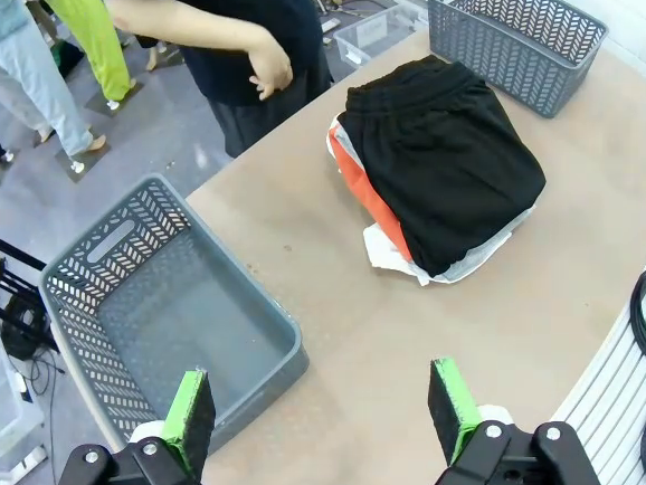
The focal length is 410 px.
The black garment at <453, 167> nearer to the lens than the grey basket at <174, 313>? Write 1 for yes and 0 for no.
1
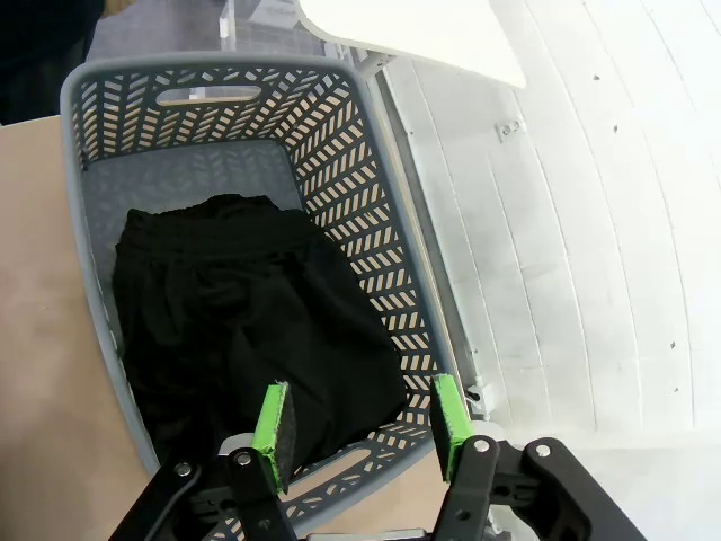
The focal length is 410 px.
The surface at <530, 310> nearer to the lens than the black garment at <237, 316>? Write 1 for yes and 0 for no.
0
